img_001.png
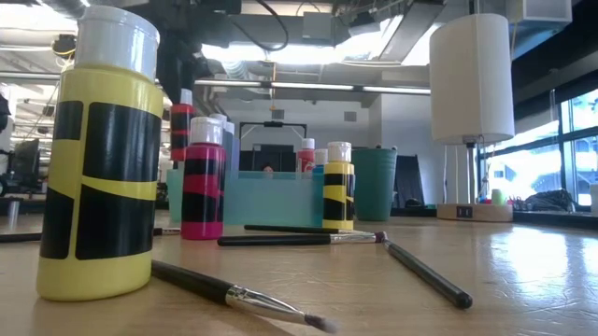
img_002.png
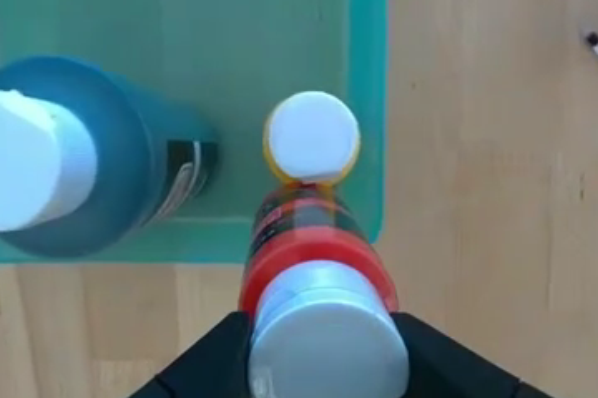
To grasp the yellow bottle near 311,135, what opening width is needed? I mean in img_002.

29 millimeters.

